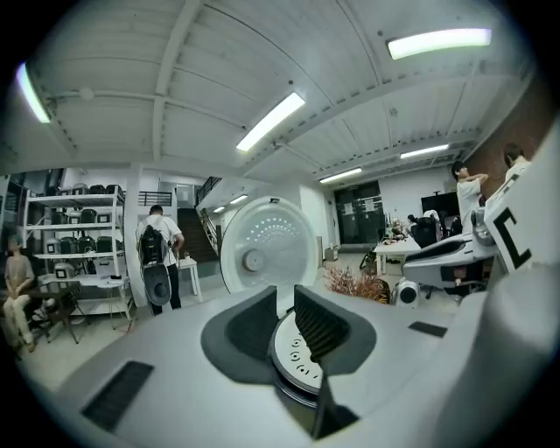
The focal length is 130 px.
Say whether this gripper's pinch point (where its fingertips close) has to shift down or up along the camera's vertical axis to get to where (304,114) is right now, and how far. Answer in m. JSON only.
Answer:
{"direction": "up", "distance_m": 1.717}

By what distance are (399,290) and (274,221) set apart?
1.770 metres

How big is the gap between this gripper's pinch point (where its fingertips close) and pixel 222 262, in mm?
148

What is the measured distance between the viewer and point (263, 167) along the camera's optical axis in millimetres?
3319

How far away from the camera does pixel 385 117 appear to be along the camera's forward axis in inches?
62.15

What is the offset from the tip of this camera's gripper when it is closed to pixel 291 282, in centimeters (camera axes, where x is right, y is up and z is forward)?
(1.3, -9.7, 20.3)

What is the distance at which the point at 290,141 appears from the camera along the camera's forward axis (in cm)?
210.5

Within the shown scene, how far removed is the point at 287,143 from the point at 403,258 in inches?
150.46

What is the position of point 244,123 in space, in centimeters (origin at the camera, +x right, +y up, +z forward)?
(-60.8, 154.8, 174.6)

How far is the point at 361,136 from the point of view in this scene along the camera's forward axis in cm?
221.1

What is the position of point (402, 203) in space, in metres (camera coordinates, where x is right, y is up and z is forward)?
(3.878, 0.617, 3.438)

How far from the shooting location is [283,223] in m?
0.324

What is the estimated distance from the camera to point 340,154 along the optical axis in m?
2.935

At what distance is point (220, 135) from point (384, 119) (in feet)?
9.543

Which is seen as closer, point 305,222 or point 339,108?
point 305,222

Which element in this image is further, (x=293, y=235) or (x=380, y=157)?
(x=380, y=157)

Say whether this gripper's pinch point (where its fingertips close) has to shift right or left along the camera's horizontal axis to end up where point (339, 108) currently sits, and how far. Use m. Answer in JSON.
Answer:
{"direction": "right", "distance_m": 0.793}

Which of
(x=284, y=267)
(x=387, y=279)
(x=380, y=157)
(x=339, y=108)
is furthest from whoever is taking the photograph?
(x=380, y=157)

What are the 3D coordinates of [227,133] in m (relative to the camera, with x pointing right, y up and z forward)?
(-0.944, 1.518, 1.905)

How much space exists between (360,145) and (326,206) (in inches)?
95.22

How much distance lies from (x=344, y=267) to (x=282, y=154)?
3229 mm

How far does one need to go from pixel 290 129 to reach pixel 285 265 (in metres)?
2.438

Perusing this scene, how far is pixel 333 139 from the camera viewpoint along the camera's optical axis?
2351mm

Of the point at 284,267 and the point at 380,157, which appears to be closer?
the point at 284,267

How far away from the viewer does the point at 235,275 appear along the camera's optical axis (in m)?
0.225

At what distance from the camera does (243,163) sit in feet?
9.831

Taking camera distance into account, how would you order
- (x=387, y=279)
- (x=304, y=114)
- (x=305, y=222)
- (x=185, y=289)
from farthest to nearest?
1. (x=185, y=289)
2. (x=387, y=279)
3. (x=304, y=114)
4. (x=305, y=222)
